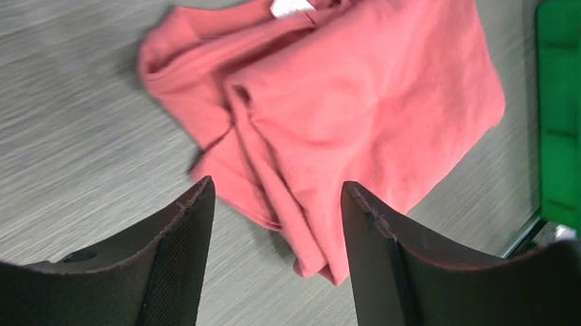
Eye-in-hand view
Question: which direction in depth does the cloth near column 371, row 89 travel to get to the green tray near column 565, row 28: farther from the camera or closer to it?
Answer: farther

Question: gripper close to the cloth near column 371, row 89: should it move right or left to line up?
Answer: right

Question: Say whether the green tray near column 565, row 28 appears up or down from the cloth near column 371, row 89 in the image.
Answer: up

